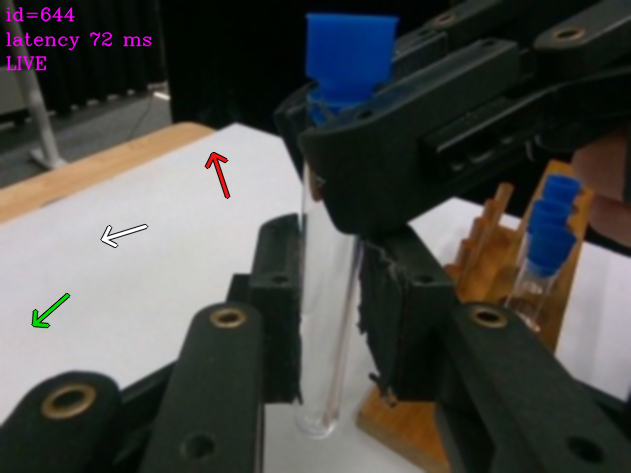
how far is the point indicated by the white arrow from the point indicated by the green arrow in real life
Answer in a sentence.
They're about 98 millimetres apart.

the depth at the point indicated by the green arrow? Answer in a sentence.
That's 275 millimetres.

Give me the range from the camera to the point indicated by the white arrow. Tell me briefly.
Depth: 354 millimetres.

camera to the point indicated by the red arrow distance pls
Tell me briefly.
Maybe 499 millimetres.

